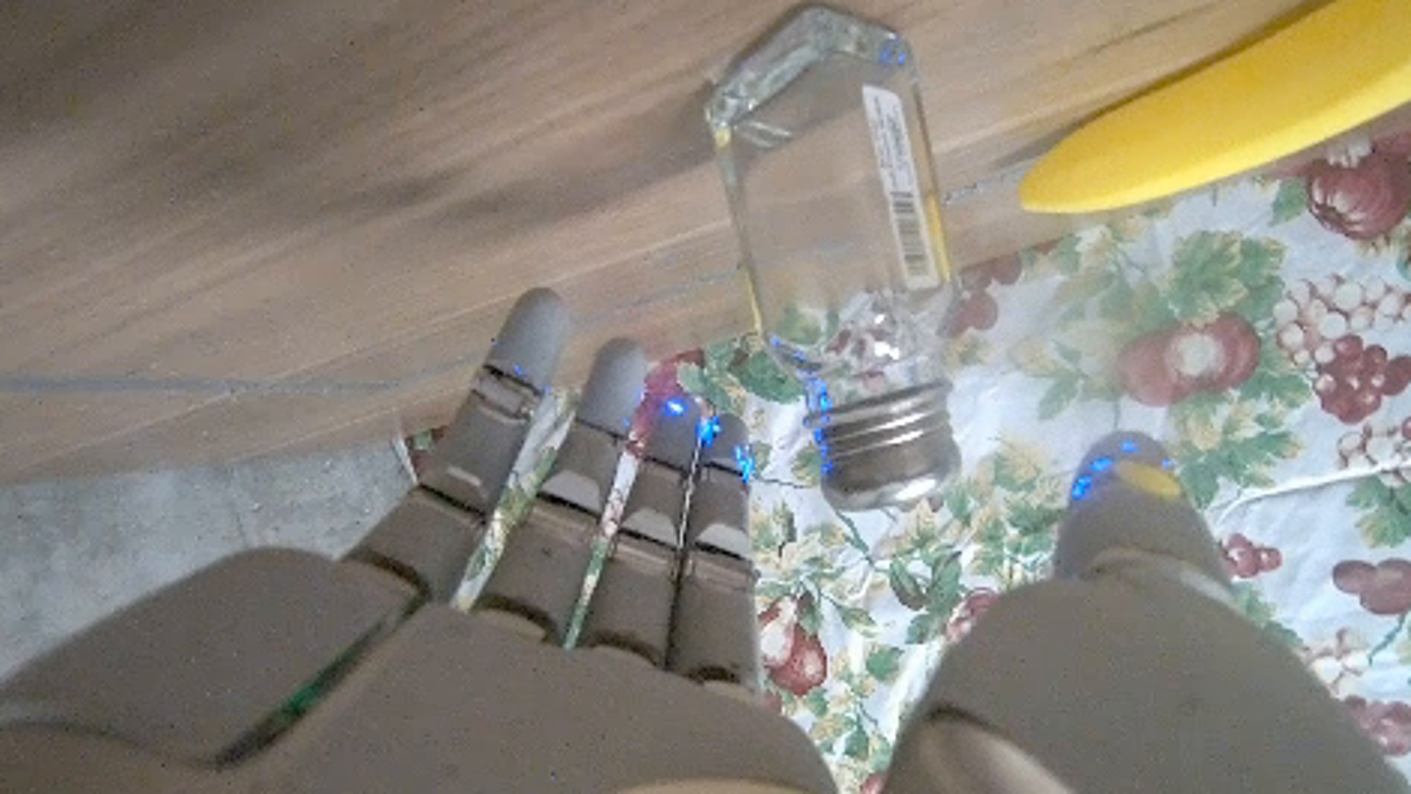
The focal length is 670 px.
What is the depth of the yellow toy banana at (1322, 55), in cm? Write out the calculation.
Physical size ≈ 3.7 cm
Opposite edges: (1300, 16), (1364, 128)
Size in pixels = √((1364 − 1300)² + (128 − 16)²) = 129 px
Depth = focal length × physical size / size in pixels = 670 × 3.7 / 129 = 19.2 cm
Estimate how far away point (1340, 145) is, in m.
0.461
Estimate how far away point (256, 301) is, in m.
0.214
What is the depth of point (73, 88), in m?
0.105
